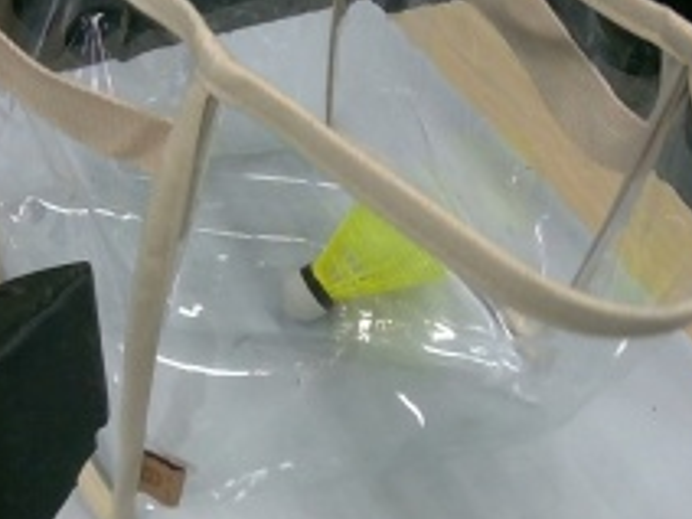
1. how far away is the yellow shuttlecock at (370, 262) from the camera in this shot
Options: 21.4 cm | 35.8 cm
35.8 cm
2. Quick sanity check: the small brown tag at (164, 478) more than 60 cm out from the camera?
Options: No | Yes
No
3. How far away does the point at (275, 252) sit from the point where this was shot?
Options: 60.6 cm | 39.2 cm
39.2 cm
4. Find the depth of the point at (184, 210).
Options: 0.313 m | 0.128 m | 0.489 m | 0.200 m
0.200 m
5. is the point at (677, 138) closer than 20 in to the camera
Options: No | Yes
Yes
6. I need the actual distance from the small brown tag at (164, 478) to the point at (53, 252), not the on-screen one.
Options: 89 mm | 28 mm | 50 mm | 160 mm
160 mm
